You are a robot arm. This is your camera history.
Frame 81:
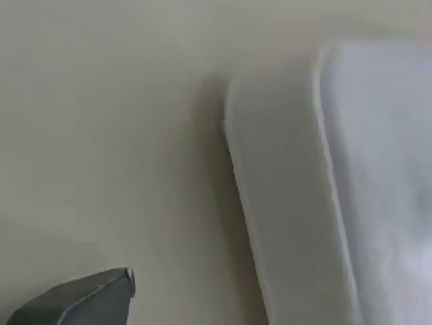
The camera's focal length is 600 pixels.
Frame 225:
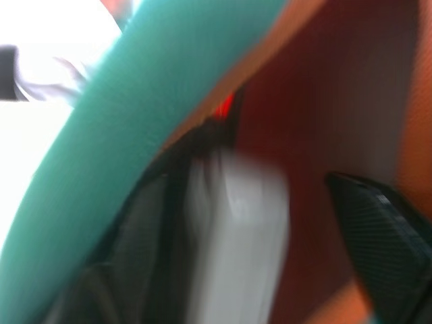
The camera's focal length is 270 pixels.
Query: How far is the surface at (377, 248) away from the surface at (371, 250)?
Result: 0.2 cm
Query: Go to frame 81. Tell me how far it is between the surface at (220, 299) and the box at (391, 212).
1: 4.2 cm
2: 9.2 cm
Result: 1
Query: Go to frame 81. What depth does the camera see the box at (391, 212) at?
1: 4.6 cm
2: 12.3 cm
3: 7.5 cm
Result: 2
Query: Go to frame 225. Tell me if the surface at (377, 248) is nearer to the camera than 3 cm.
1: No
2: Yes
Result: 1
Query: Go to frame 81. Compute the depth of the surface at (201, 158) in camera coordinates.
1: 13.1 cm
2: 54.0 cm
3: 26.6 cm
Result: 1
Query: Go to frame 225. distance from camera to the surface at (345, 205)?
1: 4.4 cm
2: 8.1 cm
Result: 2
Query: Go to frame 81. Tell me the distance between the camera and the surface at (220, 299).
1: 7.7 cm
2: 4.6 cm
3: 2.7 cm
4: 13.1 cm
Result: 4
